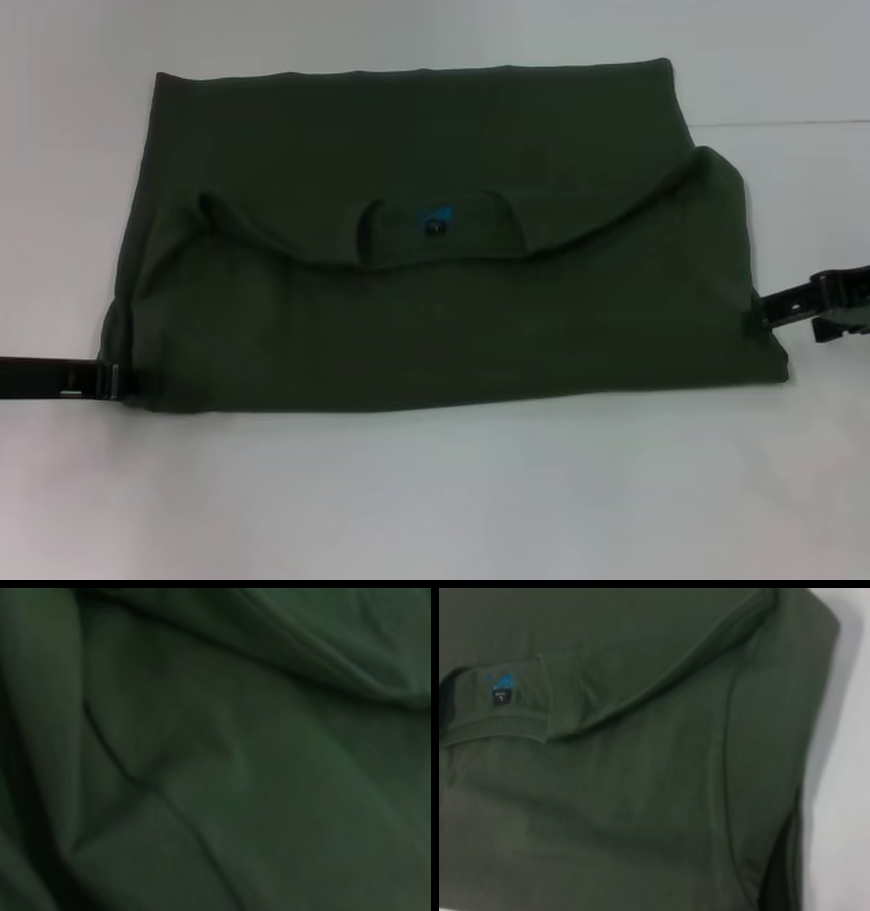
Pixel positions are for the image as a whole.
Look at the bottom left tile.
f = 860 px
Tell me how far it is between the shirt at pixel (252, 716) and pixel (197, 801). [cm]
About 5 centimeters.

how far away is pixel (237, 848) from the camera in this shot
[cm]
About 24 centimeters.

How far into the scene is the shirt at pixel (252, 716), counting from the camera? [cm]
About 28 centimeters.

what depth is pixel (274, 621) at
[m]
About 0.29 meters.

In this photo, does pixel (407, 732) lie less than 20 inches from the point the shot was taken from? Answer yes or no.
Yes.

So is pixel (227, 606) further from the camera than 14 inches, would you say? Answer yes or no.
No.

